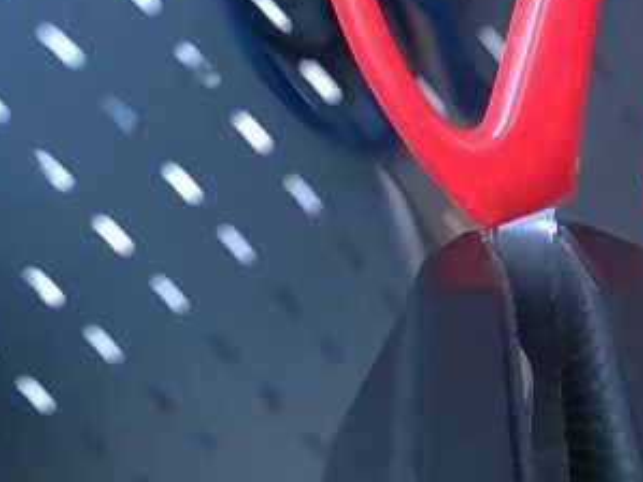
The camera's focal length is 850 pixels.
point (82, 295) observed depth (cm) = 22.5
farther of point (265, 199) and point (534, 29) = point (265, 199)
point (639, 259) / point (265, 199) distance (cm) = 14.4
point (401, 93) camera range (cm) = 9.9
